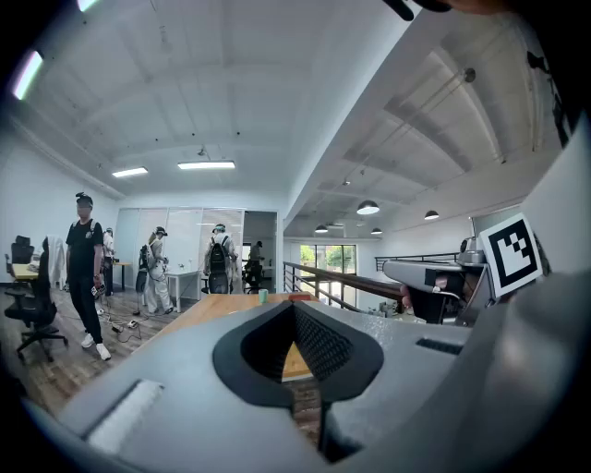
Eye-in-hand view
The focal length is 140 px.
foreground pick, the point at (372,248) vs the point at (284,113):
The point at (284,113).
the point at (242,178) depth (from camera):
3.6 m.
the point at (184,141) or the point at (358,190) farther away:
The point at (358,190).
lens-to-point at (222,298) distance:
1.1 m.
the point at (191,223) z-depth:
3.1 m.
